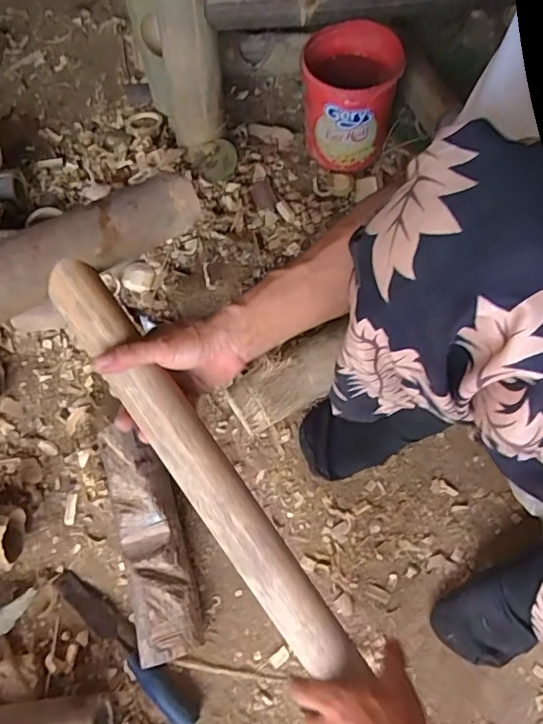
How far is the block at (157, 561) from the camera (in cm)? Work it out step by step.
Endpoints: (112, 423), (160, 666)
Actual size ≈ 29.6 cm
Size in pixels = √((160 − 112)² + (666 − 423)²) = 248 px
Focal length ≈ 510 px
Depth = focal length × actual size / size in pixels = 510 × 29.6 / 248 = 60.9 cm
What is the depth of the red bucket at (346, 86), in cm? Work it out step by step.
Endpoints: (354, 19), (354, 172)
Actual size ≈ 23.8 cm
Size in pixels = 172 − 19 = 153 px
Depth = focal length × actual size / size in pixels = 510 × 23.8 / 153 = 79.3 cm
